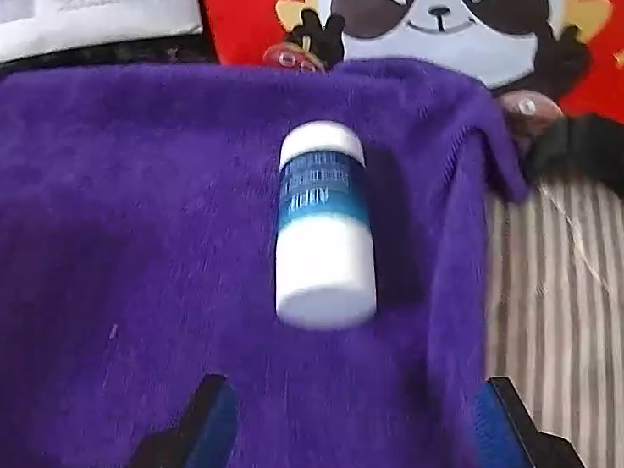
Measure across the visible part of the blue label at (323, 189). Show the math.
Real span ≈ 3.2 cm
Edges: (279, 191), (362, 188)
Apparent span = √((362 − 279)² + (191 − 188)²) = 83 px
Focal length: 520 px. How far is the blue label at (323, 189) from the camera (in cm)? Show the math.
Distance = focal length × real span / apparent span = 520 × 3.2 / 83 = 20.0 cm
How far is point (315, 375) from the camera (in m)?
0.19
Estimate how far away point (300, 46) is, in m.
0.23
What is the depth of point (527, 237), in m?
0.23
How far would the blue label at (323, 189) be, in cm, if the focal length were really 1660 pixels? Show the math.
Distance = focal length × real span / apparent span = 1660 × 3.2 / 83 = 64.0 cm
